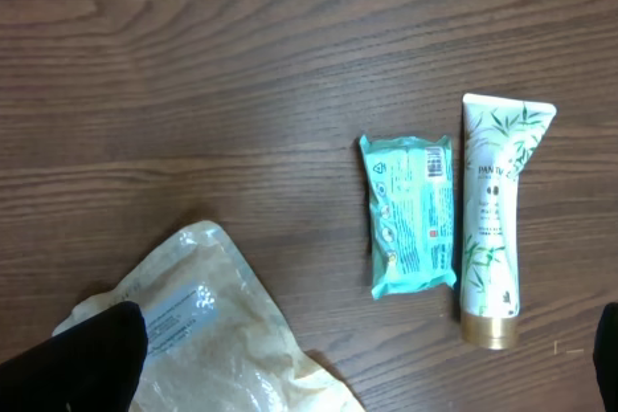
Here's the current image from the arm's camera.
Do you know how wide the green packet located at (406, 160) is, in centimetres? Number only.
6.9
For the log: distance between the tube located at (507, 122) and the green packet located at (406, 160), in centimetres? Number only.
9.3
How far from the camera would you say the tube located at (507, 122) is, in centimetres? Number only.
36.0
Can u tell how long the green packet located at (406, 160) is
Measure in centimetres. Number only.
12.4
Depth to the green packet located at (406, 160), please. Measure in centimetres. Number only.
34.6
